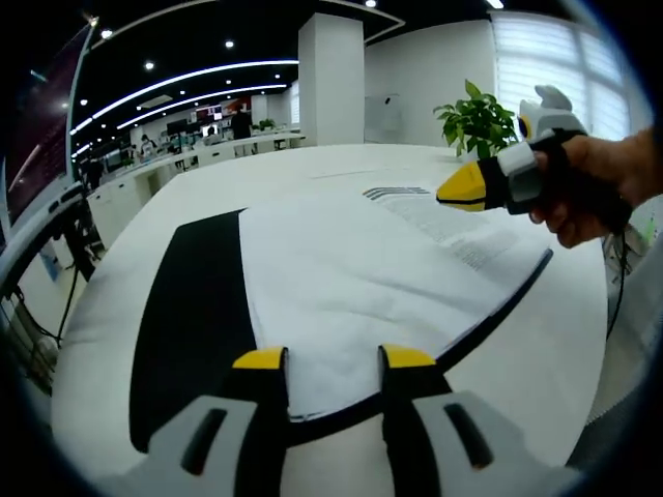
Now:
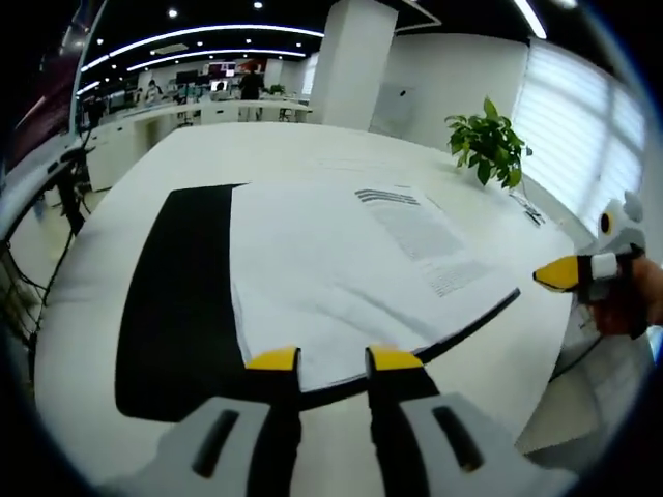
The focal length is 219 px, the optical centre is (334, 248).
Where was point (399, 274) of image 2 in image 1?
[427, 258]
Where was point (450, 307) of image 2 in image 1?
[489, 278]
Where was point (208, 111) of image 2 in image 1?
[204, 156]
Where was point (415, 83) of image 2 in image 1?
[397, 88]
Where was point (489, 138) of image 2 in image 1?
[479, 118]
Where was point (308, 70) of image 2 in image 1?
[292, 100]
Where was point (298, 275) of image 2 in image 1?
[319, 279]
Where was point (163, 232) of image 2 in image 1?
[172, 263]
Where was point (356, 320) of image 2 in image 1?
[393, 312]
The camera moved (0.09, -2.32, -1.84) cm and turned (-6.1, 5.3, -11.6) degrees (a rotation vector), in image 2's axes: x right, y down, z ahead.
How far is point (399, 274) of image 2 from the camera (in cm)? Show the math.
Match in image 1: (427, 258)
Lens distortion: too large to triangulate
Depth ≈ 21.6 cm
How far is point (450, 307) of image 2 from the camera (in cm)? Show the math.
Match in image 1: (489, 278)
Lens distortion: too large to triangulate
Depth ≈ 19.1 cm
